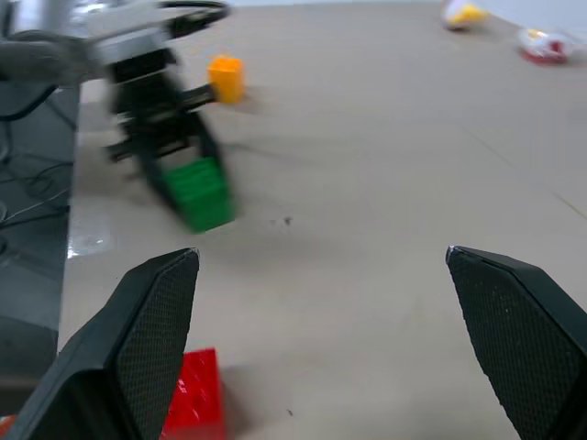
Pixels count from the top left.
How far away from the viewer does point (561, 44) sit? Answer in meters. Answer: 0.538
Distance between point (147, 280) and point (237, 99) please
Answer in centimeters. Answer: 35.9
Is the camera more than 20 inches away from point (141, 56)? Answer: no
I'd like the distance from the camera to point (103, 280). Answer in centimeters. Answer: 22.8
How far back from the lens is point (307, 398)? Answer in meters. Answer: 0.175
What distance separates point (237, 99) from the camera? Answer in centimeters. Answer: 39.9
